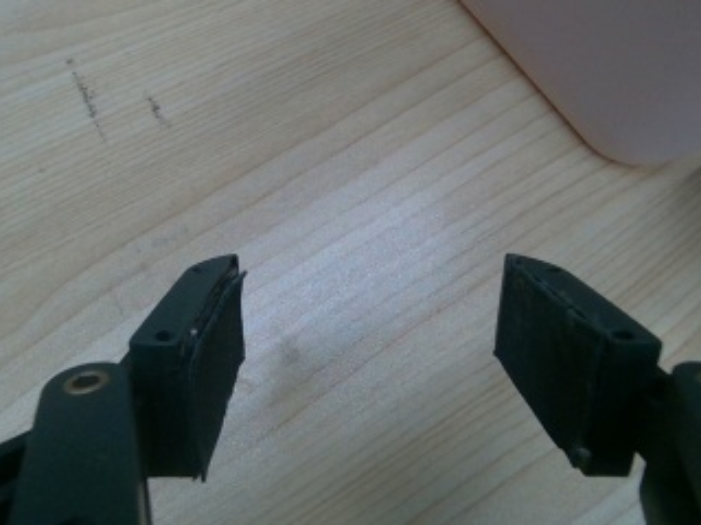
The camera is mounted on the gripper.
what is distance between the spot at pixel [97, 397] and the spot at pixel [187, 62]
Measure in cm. It comes to 14.8 centimeters.
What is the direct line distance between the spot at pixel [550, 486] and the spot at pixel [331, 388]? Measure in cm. It comes to 6.6 centimeters.
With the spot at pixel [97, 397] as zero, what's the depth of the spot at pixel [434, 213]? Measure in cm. It's 9.5 centimeters farther away.
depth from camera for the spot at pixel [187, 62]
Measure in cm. The spot at pixel [187, 62] sits about 17.3 centimeters away.
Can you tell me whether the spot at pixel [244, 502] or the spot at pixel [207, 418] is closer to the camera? The spot at pixel [207, 418], I think.
